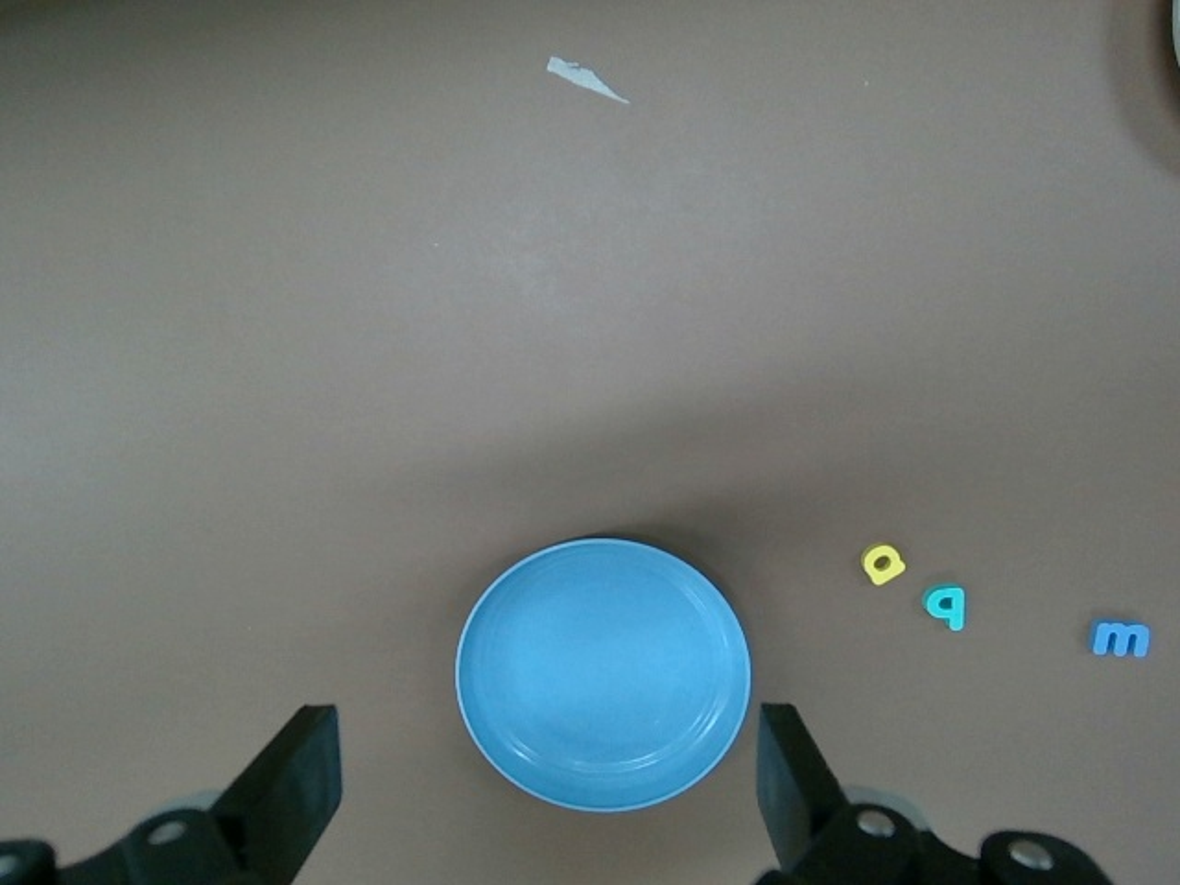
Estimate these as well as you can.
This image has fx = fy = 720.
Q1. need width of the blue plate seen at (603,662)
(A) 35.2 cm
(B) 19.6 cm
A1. (B) 19.6 cm

